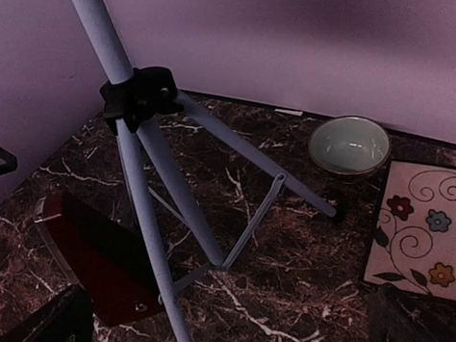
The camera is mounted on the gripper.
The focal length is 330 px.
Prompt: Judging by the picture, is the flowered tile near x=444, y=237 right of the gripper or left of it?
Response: right

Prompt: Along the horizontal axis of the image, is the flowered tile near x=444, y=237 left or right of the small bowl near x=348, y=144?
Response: right

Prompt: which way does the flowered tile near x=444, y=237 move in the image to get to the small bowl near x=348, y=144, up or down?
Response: up

